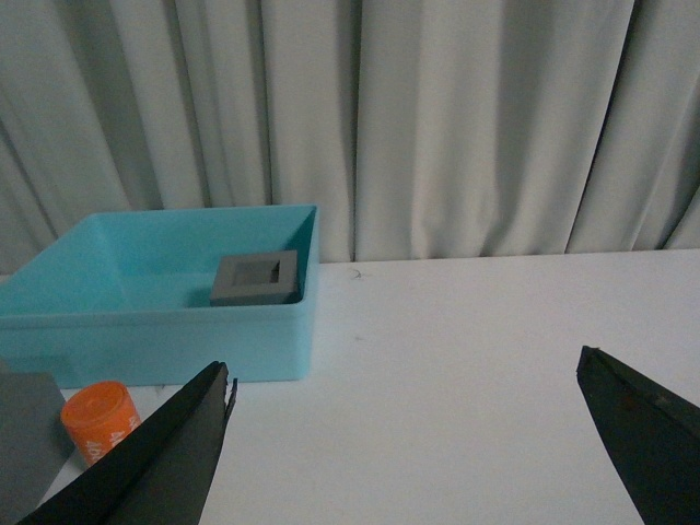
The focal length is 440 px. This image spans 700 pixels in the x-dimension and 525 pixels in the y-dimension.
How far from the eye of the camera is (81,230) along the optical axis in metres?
0.572

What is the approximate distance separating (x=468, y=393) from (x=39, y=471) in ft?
1.250

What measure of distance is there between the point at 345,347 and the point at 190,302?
0.747 ft

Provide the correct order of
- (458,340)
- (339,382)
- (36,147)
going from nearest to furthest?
1. (339,382)
2. (458,340)
3. (36,147)

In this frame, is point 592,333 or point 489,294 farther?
point 489,294

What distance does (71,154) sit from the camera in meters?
0.556

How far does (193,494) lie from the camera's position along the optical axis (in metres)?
0.083

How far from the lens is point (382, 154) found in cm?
55.8

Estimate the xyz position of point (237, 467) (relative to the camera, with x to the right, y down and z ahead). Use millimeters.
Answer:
(-97, 171, 371)

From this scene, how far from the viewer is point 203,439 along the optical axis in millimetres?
86

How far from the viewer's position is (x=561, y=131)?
1.821 ft

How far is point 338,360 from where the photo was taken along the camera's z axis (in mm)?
481

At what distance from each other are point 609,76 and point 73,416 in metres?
0.641

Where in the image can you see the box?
[163, 341]

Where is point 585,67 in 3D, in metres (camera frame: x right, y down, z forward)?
(0.277, -0.236, 0.508)

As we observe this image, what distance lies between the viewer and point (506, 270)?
0.629 meters

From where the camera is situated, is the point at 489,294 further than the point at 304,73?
Yes

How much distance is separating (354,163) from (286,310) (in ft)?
0.861
